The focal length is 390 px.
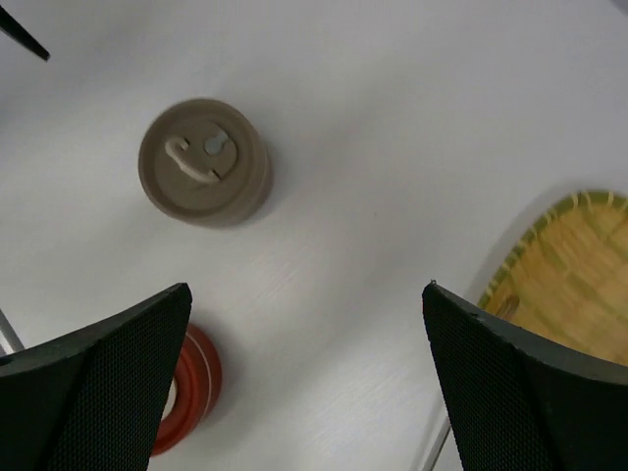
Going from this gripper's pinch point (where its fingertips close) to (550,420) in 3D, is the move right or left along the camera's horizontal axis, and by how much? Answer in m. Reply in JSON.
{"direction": "right", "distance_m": 0.048}

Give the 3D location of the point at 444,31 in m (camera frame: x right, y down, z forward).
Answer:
(0.134, -0.214, 0.393)

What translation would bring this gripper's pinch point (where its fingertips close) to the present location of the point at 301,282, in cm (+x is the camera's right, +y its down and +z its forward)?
(-0.9, 2.3, 23.7)

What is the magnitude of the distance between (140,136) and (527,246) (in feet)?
1.343

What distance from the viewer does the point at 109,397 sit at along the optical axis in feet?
0.298

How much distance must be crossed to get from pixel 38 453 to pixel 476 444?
0.102 meters

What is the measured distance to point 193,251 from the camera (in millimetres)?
405

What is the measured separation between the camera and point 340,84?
0.402 metres

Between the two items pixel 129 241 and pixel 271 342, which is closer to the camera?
pixel 271 342

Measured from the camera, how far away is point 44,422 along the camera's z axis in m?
0.069

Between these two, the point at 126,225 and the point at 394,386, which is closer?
the point at 394,386

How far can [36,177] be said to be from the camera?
0.441m

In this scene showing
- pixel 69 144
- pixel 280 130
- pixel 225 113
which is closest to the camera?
pixel 225 113

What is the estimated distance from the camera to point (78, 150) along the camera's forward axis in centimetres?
43.7

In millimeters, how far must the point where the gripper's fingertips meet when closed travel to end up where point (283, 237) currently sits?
247

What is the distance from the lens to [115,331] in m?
0.095

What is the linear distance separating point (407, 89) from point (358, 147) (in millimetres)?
78

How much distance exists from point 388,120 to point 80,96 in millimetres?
354

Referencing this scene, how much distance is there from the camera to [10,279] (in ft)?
1.419

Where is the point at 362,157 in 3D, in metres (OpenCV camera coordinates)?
(0.049, -0.083, 0.391)

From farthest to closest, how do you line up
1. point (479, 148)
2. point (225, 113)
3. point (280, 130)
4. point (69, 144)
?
point (69, 144) > point (280, 130) > point (479, 148) > point (225, 113)

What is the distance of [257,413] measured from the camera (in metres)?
0.379

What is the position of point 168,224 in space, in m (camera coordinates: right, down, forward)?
(-0.157, -0.016, 0.412)

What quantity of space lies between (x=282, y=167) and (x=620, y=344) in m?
0.351

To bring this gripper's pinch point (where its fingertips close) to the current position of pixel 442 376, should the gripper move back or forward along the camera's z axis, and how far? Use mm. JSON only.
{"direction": "back", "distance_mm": 18}

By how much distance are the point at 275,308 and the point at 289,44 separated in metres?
0.282

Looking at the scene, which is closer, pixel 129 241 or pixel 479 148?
pixel 479 148
